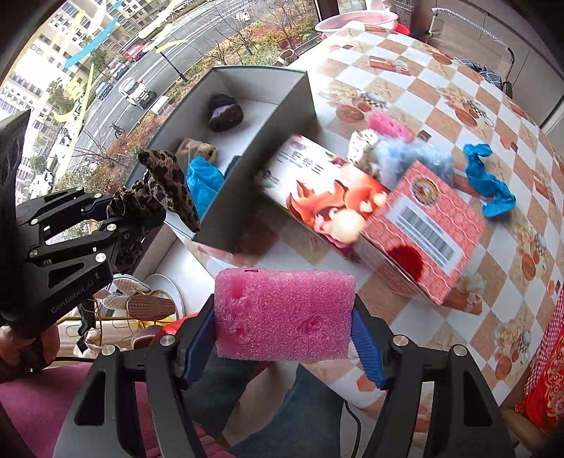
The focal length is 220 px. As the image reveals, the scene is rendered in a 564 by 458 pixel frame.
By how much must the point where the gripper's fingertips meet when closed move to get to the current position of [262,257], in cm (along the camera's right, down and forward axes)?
(-3.3, -1.3, 17.9)

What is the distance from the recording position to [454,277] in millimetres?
113

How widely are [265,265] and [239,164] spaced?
14.2 centimetres

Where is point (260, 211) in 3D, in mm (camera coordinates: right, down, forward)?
(-36, -44, 324)

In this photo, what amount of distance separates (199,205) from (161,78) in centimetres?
364.6

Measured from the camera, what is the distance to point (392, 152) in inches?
8.56

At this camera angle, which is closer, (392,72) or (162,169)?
(162,169)

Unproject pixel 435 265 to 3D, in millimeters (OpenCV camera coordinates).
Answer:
(101, 16, 119)

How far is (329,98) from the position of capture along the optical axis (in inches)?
13.20

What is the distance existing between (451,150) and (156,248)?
3.914ft

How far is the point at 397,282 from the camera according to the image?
0.540ft

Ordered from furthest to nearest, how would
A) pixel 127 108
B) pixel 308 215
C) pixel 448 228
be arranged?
pixel 127 108 > pixel 308 215 > pixel 448 228

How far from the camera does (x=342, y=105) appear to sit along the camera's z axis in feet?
1.070

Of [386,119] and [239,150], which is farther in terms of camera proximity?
[239,150]

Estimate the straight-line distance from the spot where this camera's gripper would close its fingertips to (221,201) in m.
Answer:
0.158

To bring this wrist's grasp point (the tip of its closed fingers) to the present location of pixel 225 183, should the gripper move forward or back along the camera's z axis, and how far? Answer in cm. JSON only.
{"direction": "forward", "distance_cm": 10.3}

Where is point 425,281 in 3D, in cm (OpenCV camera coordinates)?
(9.4, 2.7, 12.0)

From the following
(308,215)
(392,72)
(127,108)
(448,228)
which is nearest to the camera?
(448,228)

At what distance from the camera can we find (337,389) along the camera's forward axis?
0.242 meters

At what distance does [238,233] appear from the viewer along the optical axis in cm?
31.4

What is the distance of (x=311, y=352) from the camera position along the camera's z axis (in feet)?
0.322

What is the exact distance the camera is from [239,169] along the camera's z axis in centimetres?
24.3

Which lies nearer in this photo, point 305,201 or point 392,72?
point 305,201

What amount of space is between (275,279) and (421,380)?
78 mm

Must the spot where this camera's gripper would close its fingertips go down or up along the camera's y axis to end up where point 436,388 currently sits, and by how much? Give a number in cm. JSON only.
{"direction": "down", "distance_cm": 2.4}

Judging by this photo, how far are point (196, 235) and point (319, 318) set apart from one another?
18.1 cm

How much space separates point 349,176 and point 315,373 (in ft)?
0.846
